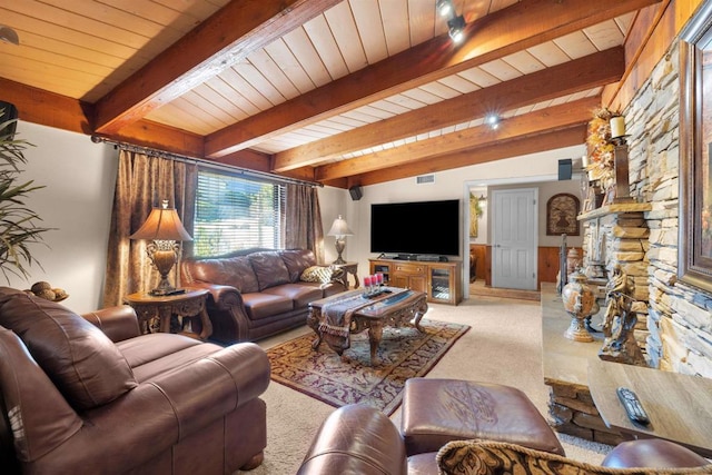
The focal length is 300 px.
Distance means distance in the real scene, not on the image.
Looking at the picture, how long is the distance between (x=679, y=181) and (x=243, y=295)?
141 inches

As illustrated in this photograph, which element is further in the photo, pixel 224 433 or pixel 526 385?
pixel 526 385

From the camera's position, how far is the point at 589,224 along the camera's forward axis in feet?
11.7

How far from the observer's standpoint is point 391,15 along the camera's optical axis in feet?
5.85

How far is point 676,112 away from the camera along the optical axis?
1489mm

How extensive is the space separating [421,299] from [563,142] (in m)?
3.27

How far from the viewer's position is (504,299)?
209 inches

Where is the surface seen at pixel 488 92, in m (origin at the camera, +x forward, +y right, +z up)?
(2.87, 1.26, 1.37)

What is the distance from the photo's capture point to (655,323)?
1.83 metres

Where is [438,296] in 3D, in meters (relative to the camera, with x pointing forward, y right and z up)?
(5.07, 1.39, -0.99)

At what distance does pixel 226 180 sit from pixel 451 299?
12.5 feet

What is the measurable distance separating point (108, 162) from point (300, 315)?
248cm

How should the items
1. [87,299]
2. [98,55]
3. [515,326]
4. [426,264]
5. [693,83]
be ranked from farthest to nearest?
[426,264]
[515,326]
[87,299]
[98,55]
[693,83]

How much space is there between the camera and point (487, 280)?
21.0ft

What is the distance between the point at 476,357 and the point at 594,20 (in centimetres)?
259

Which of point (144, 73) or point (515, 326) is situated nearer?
point (144, 73)

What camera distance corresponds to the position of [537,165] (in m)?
4.61

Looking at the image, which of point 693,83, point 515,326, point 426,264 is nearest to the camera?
point 693,83

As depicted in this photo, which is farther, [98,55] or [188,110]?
[188,110]

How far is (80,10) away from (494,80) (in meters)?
2.98

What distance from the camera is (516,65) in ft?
8.25

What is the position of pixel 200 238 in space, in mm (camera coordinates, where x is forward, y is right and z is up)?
(3717, -1907, -14)

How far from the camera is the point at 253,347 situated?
4.90 feet
